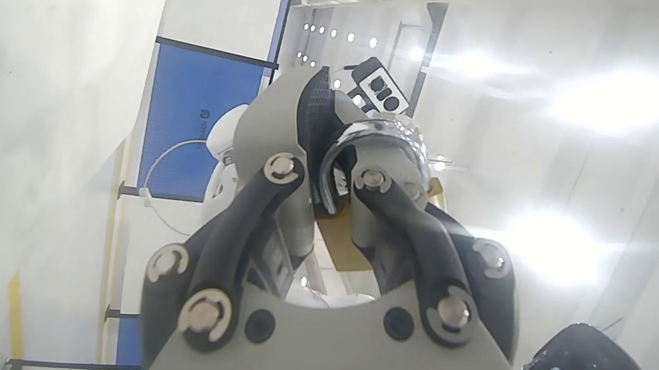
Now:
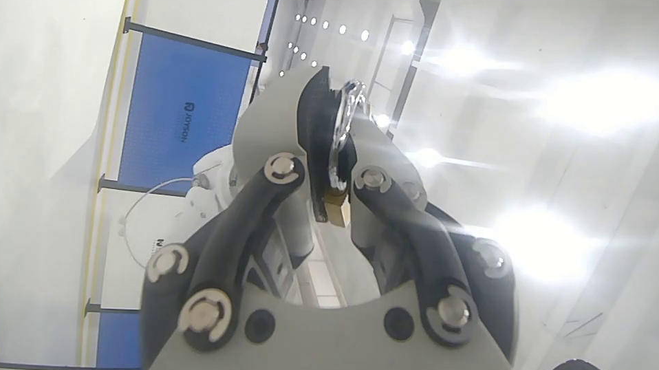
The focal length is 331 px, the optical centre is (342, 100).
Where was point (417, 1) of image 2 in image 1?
[425, 6]
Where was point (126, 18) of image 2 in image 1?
hidden
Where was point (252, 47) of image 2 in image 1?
[264, 55]
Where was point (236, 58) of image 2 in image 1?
[248, 66]
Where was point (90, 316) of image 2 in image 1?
[110, 322]
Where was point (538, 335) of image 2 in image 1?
hidden
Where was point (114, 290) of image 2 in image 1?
[131, 296]
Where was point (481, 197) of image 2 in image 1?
[494, 200]
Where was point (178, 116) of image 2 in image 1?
[194, 123]
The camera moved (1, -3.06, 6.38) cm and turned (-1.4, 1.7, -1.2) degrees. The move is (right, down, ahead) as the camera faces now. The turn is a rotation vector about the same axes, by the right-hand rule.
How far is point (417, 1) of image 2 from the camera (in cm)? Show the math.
Same point in image 1: (425, 6)
Lens distortion: small
Corrected for the turn = (425, 6) rotated by (1.4, -1.7, 1.2) degrees = (417, 0)
Disparity in y = 0 - 1 = -1 px, too small to triangulate
Depth ~ 588.2 cm
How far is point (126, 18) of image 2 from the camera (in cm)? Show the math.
Same point in image 1: hidden, so can't triangulate
Depth ~ 274.4 cm
